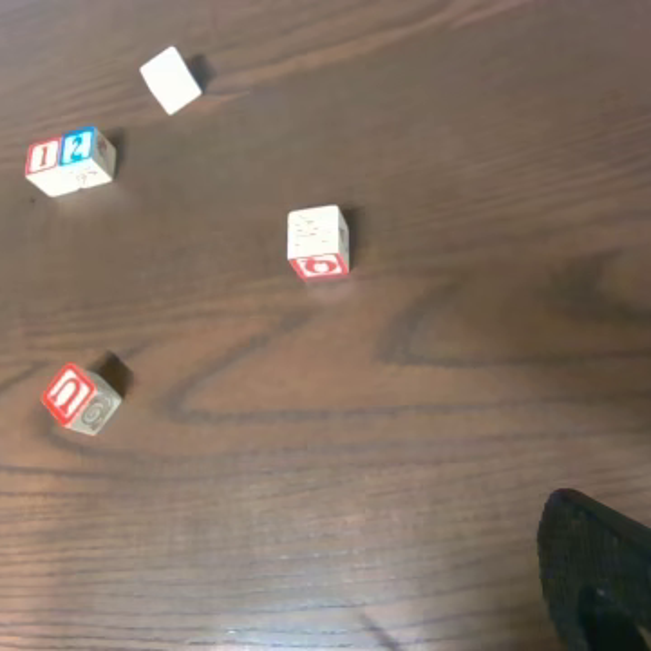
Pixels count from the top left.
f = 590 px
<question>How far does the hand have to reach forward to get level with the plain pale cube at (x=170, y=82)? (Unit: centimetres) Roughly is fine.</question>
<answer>About 39 cm.</answer>
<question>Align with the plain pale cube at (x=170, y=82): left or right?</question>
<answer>Left, that's it.</answer>
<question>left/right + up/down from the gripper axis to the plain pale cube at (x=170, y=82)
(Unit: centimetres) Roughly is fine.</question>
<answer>It's 6 cm to the left and 5 cm up.</answer>
